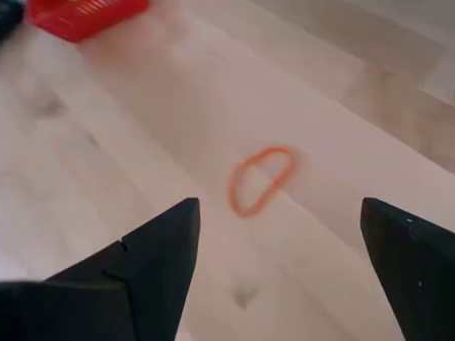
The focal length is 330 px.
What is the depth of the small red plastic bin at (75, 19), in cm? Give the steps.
Physical size ≈ 14.5 cm
Edges: (27, 9), (145, 9)
Apparent size = 145 − 27 = 118 px
Distance = focal length × physical size ÷ apparent size = 330 × 14.5 ÷ 118 = 40.6 cm
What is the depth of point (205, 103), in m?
0.347
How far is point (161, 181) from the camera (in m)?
0.331
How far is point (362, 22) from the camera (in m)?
0.321
